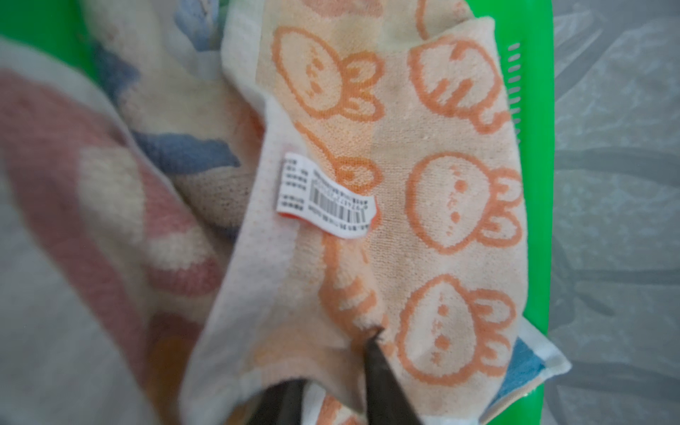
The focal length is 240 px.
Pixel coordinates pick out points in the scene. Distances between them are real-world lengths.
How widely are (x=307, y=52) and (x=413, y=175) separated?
0.080 metres

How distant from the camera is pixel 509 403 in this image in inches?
7.38

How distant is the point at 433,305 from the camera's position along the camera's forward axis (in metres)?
0.112

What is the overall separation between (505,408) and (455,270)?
163mm

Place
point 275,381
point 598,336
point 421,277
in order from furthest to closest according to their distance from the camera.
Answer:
point 598,336, point 421,277, point 275,381

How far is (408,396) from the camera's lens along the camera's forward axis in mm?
106

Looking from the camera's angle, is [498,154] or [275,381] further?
[498,154]

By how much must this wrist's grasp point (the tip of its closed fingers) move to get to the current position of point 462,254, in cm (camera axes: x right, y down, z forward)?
(6.4, -3.2, 2.1)

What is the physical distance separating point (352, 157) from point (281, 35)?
6.4 cm

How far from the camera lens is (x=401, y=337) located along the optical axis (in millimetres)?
107

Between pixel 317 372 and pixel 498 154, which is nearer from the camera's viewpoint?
pixel 317 372

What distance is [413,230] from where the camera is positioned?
0.111 metres

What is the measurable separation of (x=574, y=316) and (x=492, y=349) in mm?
250

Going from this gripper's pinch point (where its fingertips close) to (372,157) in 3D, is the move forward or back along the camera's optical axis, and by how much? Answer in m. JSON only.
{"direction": "forward", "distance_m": 0.027}

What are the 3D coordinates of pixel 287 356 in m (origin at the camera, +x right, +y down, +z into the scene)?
(-0.013, 0.040, 0.072)

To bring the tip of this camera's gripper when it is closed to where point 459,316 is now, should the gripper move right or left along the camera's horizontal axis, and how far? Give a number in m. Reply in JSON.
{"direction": "right", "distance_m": 0.062}

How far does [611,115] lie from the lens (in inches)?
9.52

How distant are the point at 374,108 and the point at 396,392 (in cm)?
11.4

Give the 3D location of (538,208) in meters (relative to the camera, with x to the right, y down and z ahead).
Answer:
(0.152, -0.003, 0.175)

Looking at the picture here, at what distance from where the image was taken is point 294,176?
65 mm

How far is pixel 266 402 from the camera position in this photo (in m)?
0.064

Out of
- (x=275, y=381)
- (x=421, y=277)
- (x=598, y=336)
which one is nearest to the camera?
(x=275, y=381)

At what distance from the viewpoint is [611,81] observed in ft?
0.793

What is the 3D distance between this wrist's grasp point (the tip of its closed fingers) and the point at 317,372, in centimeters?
2.0

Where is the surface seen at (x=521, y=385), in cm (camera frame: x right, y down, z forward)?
(14.6, 12.3, 18.3)

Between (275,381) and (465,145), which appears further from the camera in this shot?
(465,145)
